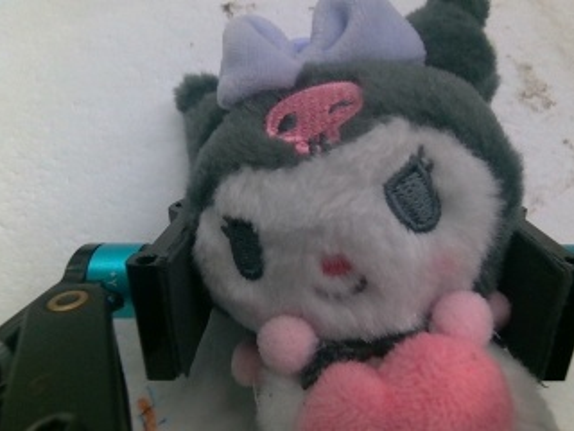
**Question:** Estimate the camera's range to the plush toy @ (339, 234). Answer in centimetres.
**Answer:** It's about 6.3 centimetres away.

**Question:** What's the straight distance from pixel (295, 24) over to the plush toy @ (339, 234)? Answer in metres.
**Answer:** Around 0.109 metres.

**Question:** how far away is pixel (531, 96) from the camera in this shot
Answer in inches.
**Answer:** Maybe 5.3 inches.

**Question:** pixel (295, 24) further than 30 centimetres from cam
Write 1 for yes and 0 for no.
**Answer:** 0

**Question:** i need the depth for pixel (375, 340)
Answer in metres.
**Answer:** 0.064 metres, roughly.

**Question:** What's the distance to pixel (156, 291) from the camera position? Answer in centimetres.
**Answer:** That's 7.0 centimetres.

